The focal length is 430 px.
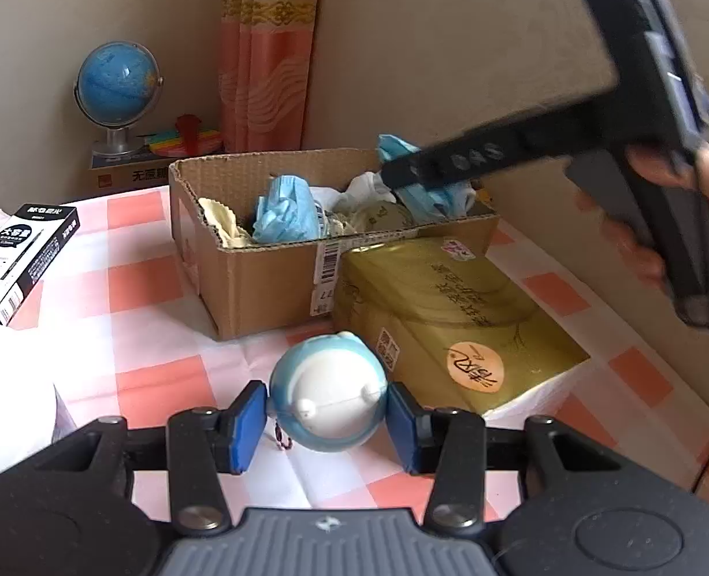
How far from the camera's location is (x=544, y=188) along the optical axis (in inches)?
16.76

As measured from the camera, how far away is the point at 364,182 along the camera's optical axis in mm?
378

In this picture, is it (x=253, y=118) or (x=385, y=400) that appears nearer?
(x=385, y=400)

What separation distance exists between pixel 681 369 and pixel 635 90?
12.28 inches

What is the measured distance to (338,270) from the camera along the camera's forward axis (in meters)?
0.27

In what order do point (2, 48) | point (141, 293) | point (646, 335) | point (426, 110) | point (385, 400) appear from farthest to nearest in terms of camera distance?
point (2, 48), point (426, 110), point (646, 335), point (141, 293), point (385, 400)

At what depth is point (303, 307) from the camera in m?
0.27

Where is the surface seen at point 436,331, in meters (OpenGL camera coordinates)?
(0.041, -0.022, -0.210)

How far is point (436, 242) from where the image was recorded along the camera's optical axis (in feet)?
0.92

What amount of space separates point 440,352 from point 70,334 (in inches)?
9.21

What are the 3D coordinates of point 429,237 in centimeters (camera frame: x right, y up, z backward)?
(5.1, 3.4, -28.6)

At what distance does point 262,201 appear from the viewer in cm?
32.0

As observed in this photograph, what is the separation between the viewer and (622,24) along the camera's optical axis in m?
0.11

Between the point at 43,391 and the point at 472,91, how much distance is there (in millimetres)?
523

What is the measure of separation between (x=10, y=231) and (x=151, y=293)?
156 mm

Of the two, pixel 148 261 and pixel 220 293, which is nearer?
pixel 220 293

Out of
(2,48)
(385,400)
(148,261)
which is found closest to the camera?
(385,400)

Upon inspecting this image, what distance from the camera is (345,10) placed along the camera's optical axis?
0.66 m

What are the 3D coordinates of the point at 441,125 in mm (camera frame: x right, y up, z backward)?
(119, 218, -544)

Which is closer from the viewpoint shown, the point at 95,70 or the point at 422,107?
the point at 422,107

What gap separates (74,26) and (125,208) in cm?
85.9

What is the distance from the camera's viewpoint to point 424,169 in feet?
0.60

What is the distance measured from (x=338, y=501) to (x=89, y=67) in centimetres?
100.5
